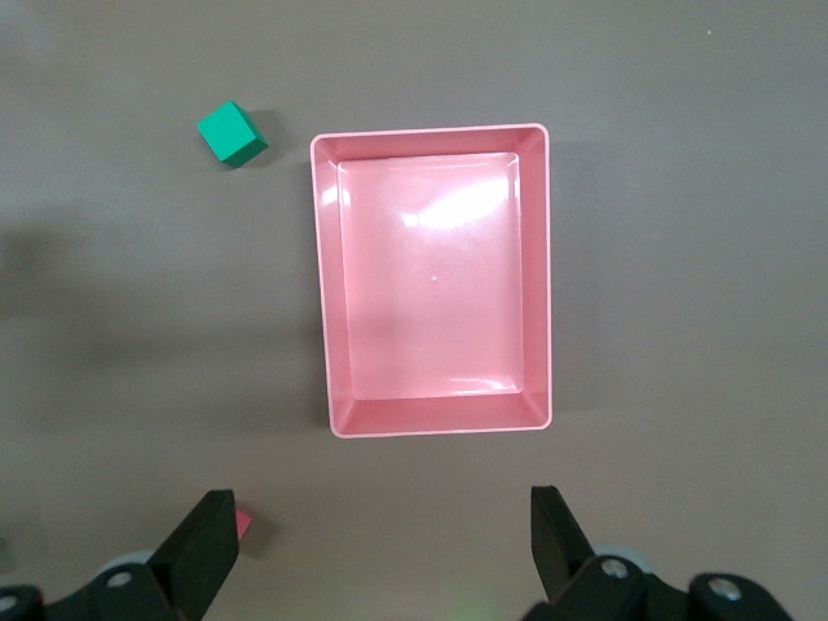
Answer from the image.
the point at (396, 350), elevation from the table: 0.0 centimetres
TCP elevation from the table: 46.7 centimetres
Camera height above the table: 61.9 centimetres
